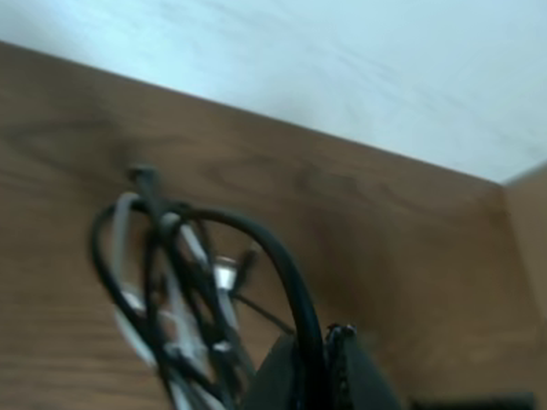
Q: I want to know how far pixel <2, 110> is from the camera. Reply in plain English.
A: 0.438 m from the camera.
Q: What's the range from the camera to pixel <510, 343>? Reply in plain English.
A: It's 0.753 m away.
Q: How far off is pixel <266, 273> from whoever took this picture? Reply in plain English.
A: Roughly 0.530 m from the viewpoint.
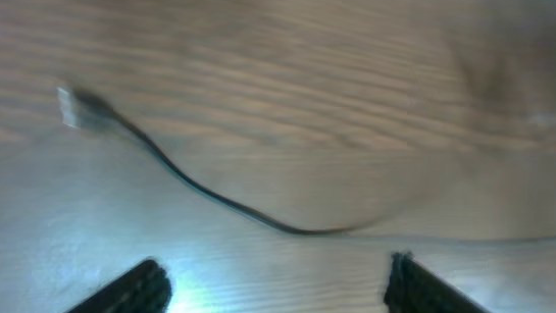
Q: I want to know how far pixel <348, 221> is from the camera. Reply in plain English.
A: 0.333 m from the camera.
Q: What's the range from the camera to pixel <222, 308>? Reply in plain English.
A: It's 0.288 m away.
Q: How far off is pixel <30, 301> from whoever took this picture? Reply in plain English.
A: Roughly 0.228 m from the viewpoint.
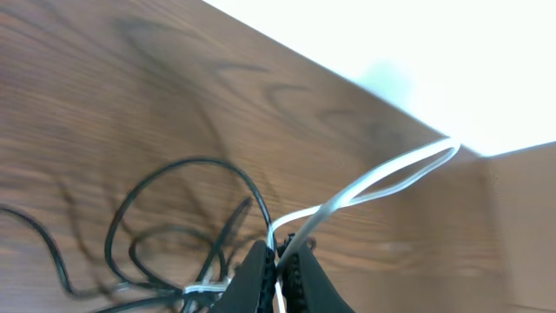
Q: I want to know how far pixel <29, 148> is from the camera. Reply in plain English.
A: 0.247 m from the camera.
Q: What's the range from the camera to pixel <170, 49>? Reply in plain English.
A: It's 0.350 m away.
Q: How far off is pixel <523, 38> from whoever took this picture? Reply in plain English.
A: Roughly 0.428 m from the viewpoint.
